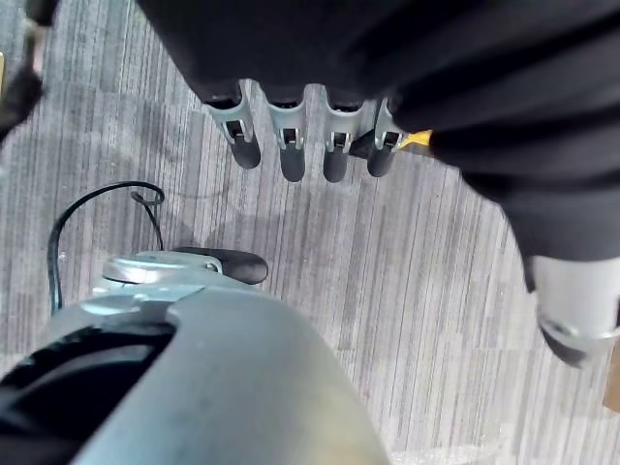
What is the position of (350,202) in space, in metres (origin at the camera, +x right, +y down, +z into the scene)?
(0.073, -0.097, 0.606)

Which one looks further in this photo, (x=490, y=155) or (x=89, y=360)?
(x=89, y=360)

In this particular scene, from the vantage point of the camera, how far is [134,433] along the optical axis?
0.237 ft

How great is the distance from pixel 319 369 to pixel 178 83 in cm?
55.1

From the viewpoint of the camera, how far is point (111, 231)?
1.633 feet

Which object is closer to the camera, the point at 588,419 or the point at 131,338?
the point at 131,338

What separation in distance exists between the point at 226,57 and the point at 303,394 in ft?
0.312

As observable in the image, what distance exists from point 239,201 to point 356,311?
330 millimetres

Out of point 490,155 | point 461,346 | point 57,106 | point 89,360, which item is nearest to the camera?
point 490,155

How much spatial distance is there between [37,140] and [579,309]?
0.649m

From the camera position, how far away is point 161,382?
8.6cm

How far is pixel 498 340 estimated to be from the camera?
0.795 m

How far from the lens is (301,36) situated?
0.061m

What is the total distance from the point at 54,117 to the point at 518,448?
4.394ft

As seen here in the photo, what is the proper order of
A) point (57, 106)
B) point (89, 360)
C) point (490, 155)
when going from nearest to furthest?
1. point (490, 155)
2. point (89, 360)
3. point (57, 106)

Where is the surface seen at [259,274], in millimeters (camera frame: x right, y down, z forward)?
(-100, 43, 547)

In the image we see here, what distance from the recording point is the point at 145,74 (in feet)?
1.592

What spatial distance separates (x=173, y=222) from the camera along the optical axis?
521mm

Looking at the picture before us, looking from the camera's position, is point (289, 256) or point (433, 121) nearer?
point (433, 121)

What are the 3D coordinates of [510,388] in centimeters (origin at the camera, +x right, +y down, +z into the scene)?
(54.4, 38.2, 83.5)

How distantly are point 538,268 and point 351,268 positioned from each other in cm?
55.3

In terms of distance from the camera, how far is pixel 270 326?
0.383ft

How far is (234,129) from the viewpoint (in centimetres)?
13.2
